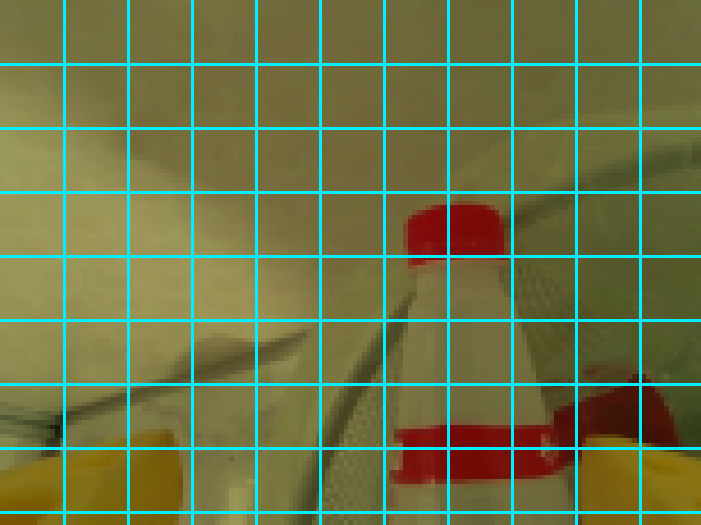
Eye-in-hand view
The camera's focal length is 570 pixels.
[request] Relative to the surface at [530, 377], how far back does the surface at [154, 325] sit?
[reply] 43.3 centimeters
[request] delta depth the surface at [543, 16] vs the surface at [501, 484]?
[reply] 14.6 centimeters
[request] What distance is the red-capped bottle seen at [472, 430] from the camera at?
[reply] 14.2 centimeters
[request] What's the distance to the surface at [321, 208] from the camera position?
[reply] 42.0 centimeters
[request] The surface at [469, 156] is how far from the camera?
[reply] 37.7 centimeters
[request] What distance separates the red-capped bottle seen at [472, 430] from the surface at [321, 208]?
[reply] 29.5 centimeters
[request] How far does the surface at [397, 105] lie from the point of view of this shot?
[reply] 33.3 centimeters
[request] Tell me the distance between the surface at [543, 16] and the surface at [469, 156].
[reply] 11.0 centimeters
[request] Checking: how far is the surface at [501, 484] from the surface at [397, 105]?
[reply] 24.5 centimeters
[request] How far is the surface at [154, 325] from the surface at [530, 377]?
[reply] 49.9 centimeters
